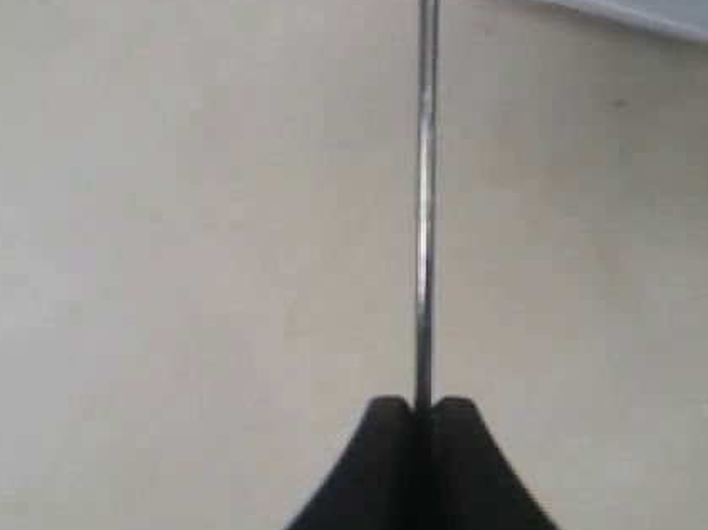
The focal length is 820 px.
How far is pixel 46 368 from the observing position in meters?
0.182

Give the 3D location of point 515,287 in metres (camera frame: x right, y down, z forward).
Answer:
(0.040, 0.006, 0.201)

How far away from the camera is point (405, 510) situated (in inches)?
3.50

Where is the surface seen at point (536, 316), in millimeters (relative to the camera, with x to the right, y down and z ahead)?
(45, 13, 204)

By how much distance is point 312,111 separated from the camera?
18.2 centimetres

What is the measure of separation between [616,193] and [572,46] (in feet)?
0.125

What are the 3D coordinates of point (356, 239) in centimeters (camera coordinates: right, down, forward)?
(0.1, -0.6, 19.0)

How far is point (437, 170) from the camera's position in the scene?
190mm

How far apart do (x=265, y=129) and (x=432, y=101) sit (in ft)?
0.123

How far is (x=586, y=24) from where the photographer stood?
0.190 meters

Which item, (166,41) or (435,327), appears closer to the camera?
(166,41)

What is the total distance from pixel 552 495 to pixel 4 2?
17.1 cm

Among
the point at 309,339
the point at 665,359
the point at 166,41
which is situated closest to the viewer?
the point at 166,41

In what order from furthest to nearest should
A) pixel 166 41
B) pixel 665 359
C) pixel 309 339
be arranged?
pixel 665 359 > pixel 309 339 > pixel 166 41

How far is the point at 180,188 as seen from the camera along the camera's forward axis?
180mm

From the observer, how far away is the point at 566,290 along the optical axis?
20.4cm

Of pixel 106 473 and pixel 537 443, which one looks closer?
pixel 106 473

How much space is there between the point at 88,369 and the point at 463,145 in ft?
0.318

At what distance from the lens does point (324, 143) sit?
0.184m

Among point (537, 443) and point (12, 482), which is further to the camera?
point (537, 443)

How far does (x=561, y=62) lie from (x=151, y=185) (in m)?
0.097

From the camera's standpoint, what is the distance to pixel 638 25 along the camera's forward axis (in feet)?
0.633
